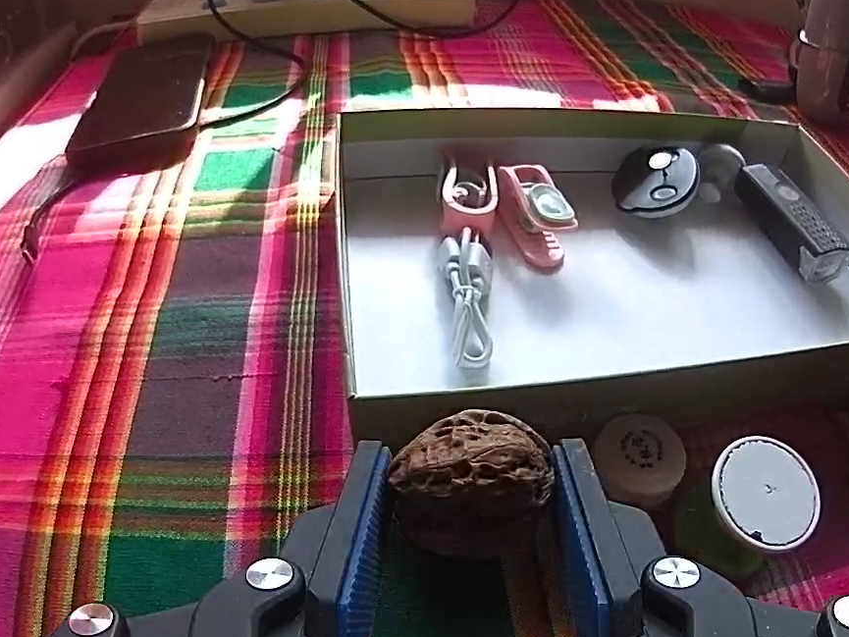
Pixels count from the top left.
Q1. Wedging a spacer between the dark phone and the wrinkled brown walnut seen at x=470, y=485, should it be placed just right or left of the wrinkled brown walnut in the image?
A1. Left

Q2. If the wrinkled brown walnut and the dark phone were towed in a line straight toward the camera, would the wrinkled brown walnut be in front?
A2. Yes

Q3. Would a depth camera at this viewpoint give the dark phone a lesser depth reading than the wrinkled brown walnut?
A3. No

Q4. Seen from the camera, does reaching the dark phone from its right put the hand between the wrinkled brown walnut and the dark phone?
A4. Yes

